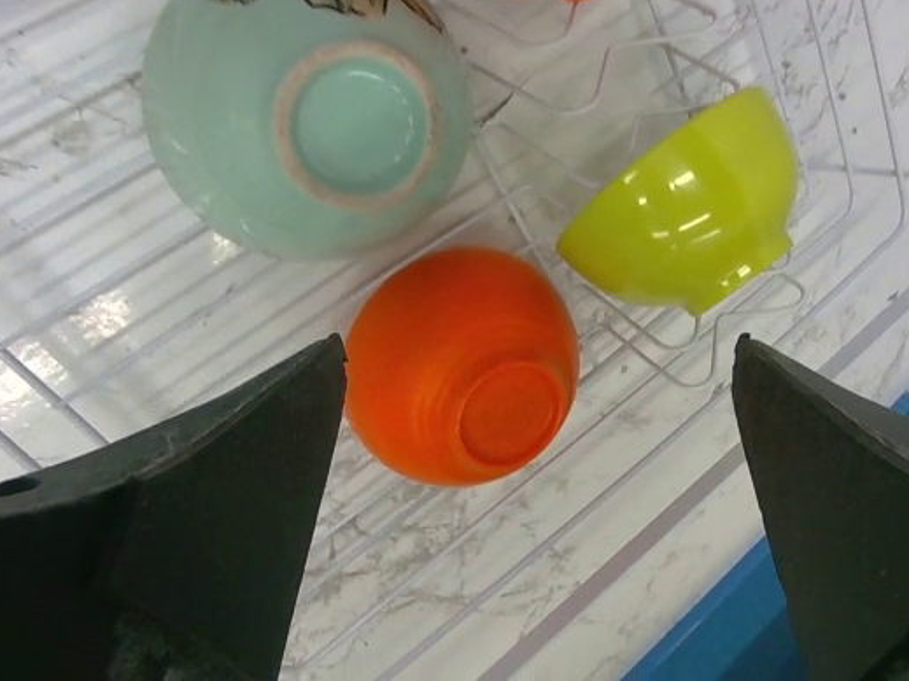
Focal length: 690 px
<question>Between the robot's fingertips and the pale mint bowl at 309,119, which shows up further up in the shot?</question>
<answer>The pale mint bowl at 309,119.</answer>
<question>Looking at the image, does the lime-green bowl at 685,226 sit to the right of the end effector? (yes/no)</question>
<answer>Yes.</answer>
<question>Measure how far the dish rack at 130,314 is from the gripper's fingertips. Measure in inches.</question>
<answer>8.1 inches.</answer>
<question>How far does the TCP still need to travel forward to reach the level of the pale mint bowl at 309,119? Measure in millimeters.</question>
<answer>86 millimeters.</answer>
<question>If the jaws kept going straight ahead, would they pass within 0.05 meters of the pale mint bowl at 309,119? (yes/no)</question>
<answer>No.</answer>
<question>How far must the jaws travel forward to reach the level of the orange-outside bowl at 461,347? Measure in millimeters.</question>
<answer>70 millimeters.</answer>
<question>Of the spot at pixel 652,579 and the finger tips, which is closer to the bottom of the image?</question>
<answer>The spot at pixel 652,579.</answer>
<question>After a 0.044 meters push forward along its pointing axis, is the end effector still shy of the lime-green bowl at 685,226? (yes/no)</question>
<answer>Yes.</answer>
